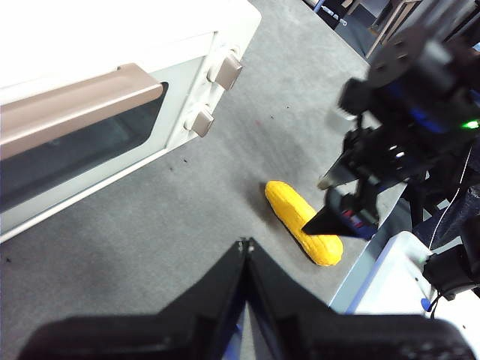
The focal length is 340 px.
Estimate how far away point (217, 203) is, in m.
0.429
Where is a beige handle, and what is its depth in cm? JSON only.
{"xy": [34, 120], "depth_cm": 17.1}
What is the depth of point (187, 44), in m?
0.261
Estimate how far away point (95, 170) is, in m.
0.325
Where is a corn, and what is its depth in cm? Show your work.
Position in the image: (290, 206)
Endpoints: (267, 183), (337, 262)
Apparent span = sqrt((337 - 267)**2 + (262 - 183)**2) = 106 px
Real span ~ 13.6 cm
Depth = focal length * real span / apparent span = 340 * 13.6 / 106 = 43.6 cm
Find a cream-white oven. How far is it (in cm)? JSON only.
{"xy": [110, 82], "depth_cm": 20.7}
